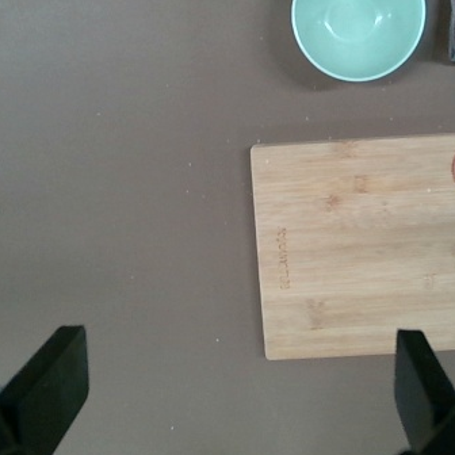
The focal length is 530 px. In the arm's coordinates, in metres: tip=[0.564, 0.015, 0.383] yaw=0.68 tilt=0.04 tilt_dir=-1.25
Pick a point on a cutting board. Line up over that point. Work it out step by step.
Cutting board: at (373, 249)
Going straight down, the gripper lands at: (272, 153)
Error right in the image ≈ 0.104 m
Error up in the image ≈ -0.103 m
Image right, in the arm's axes = (cos(yaw), sin(yaw)) = (cos(0.68), sin(0.68)) = (0.778, 0.629)
Image up, in the arm's axes = (-sin(yaw), cos(yaw)) = (-0.629, 0.778)
Move = error right × image right + error up × image up = 0.104 × (0.778, 0.629) + (-0.103) × (-0.629, 0.778) = (0.146, -0.015) m
Goal = tip + move = (0.564, 0.015) + (0.146, -0.015) = (0.710, 0.000) m
Length of the move = √(0.146² + (-0.015)²) = 0.147 m
Lined up to begin with (within 0.02 m)? 0.147 ≥ 0.02, so no
